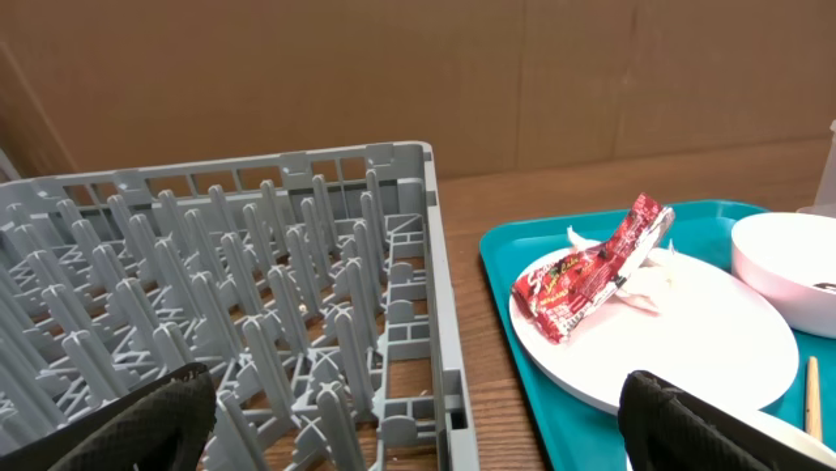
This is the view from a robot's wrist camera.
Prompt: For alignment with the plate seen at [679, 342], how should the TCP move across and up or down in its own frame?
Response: right by 18.9 cm, then down by 13.0 cm

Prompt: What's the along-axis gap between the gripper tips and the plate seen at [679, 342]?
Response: 17.0 cm

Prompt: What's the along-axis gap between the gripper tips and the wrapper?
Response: 20.9 cm

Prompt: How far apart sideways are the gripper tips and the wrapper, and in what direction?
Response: right by 13.4 cm

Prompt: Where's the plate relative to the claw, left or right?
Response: right

